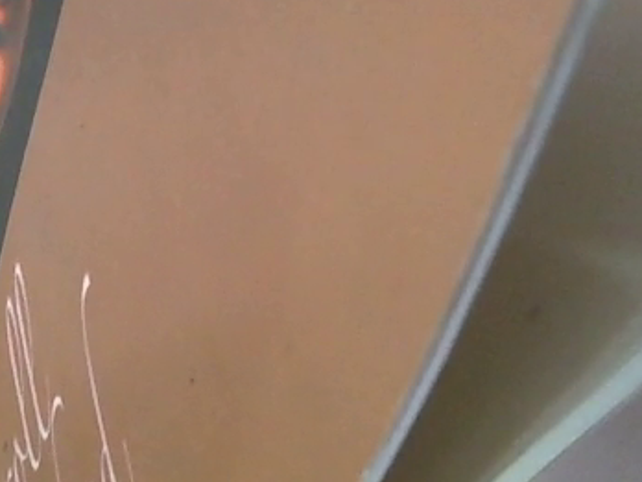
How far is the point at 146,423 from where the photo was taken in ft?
0.211

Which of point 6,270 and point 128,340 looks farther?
point 6,270

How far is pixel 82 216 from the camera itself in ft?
0.242

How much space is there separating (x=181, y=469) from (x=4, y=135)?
5.3cm

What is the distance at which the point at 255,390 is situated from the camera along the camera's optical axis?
5.3 cm

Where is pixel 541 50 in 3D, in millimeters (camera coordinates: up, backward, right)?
(9, -37, 10)

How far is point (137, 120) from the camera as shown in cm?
6.6

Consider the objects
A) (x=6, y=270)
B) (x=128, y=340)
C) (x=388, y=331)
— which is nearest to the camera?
(x=388, y=331)

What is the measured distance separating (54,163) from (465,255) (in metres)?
0.055

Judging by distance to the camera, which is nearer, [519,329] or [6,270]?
[519,329]

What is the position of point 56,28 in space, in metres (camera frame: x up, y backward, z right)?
(0.023, -0.079, -0.029)

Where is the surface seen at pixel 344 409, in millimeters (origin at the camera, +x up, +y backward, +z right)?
(-11, -47, 1)

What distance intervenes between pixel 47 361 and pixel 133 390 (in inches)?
0.82

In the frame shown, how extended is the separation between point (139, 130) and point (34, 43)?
28mm

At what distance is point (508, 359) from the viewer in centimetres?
5.3

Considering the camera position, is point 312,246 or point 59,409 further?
point 59,409

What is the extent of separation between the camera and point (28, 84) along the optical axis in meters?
0.084

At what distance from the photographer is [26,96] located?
0.085 metres

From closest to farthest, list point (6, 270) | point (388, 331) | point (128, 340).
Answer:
point (388, 331)
point (128, 340)
point (6, 270)

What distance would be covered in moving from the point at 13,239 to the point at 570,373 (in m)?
0.067

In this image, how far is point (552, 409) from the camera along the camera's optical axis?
5.1cm

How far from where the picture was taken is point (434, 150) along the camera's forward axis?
42 millimetres
